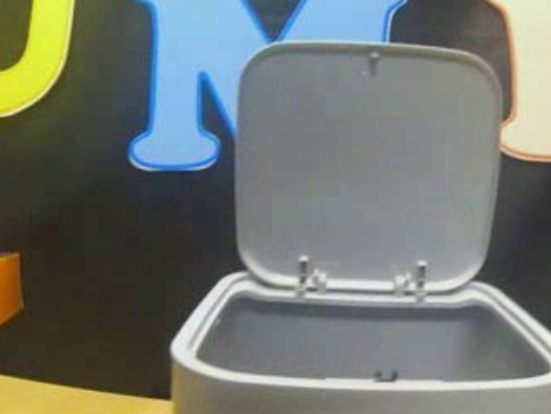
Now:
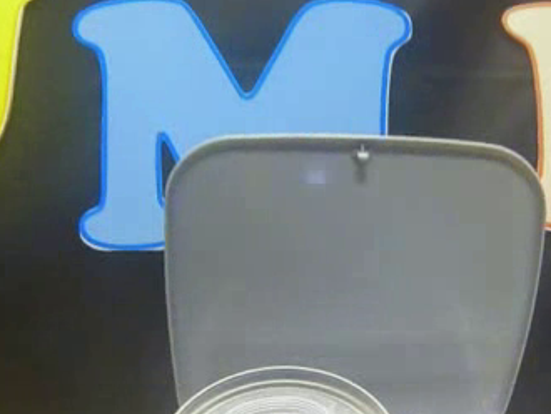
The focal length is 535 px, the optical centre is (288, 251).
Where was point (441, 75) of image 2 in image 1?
[431, 33]
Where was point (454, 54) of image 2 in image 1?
[443, 16]
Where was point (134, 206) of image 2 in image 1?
[178, 132]
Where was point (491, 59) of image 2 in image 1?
[473, 21]
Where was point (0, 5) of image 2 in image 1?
out of view
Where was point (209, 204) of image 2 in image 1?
[269, 95]
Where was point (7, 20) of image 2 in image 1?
out of view
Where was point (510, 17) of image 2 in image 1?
out of view
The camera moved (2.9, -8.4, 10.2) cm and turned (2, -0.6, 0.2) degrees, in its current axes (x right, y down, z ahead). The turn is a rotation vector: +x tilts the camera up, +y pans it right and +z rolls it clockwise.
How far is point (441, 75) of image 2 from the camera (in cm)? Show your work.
In image 1: (431, 33)
Lens distortion: too large to triangulate
Depth by eye: about 49.5 cm
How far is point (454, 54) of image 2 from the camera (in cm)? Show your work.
In image 1: (443, 16)
Lens distortion: too large to triangulate
Depth by eye: about 49.1 cm
